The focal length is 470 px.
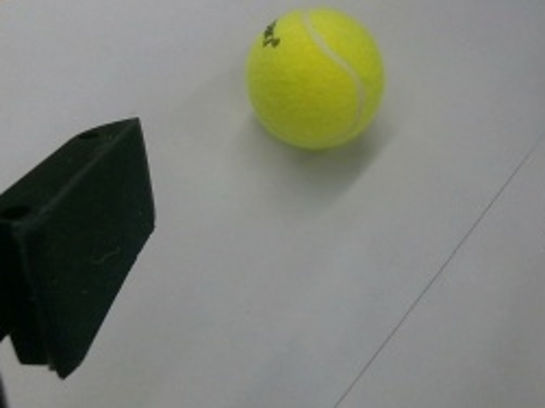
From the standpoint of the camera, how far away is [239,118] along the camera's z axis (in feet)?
0.84

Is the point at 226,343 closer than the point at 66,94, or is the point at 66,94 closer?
the point at 226,343

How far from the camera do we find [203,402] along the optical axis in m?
0.19

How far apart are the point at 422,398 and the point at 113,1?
281 mm

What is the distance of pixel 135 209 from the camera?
94 millimetres

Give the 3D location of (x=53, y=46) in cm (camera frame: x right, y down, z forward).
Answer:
(-12.4, -9.0, 27.9)

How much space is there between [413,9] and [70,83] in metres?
0.21

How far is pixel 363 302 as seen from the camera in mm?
208

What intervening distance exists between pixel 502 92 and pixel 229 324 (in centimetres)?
20.5

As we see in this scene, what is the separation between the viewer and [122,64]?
0.27 metres

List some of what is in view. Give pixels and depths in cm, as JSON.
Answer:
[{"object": "ball", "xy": [315, 77], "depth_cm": 19.5}]

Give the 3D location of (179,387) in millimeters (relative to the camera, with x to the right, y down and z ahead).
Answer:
(-36, 72, 193)

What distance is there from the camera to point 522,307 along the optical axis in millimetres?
206

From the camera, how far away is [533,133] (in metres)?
0.25

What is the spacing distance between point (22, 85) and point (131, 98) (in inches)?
2.30

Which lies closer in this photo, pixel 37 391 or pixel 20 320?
pixel 20 320

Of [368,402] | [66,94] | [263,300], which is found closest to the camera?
[368,402]

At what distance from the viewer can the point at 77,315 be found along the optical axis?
3.06 inches
